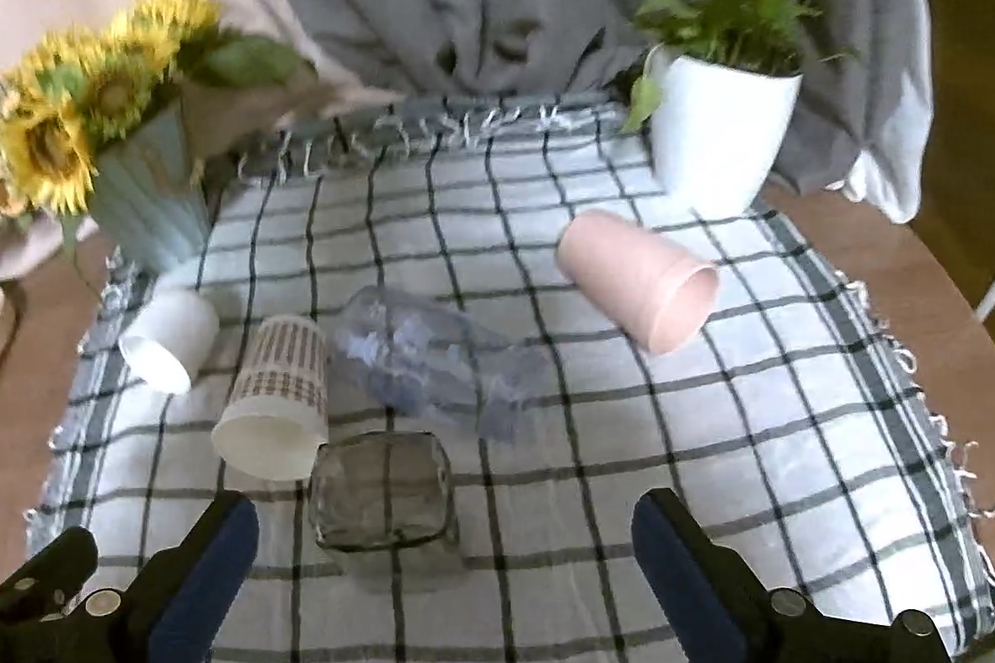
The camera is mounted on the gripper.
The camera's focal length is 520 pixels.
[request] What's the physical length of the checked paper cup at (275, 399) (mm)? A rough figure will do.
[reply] 112 mm
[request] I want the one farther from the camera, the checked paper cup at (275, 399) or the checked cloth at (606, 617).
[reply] The checked paper cup
